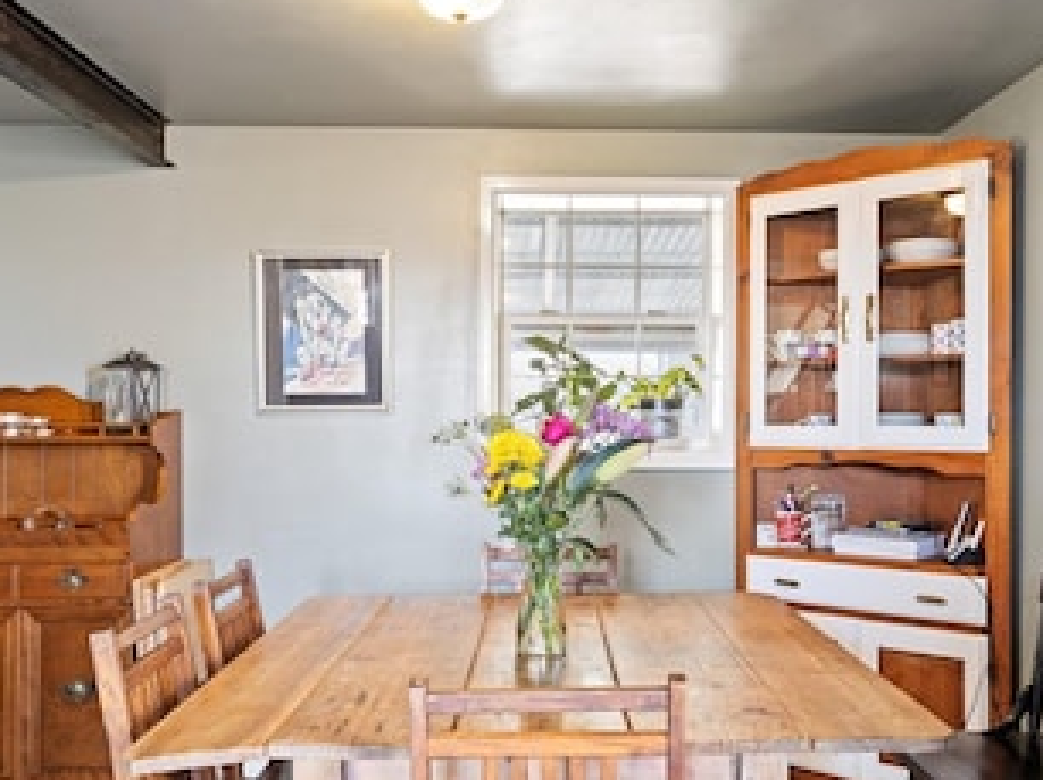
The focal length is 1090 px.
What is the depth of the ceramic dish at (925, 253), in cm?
360.7
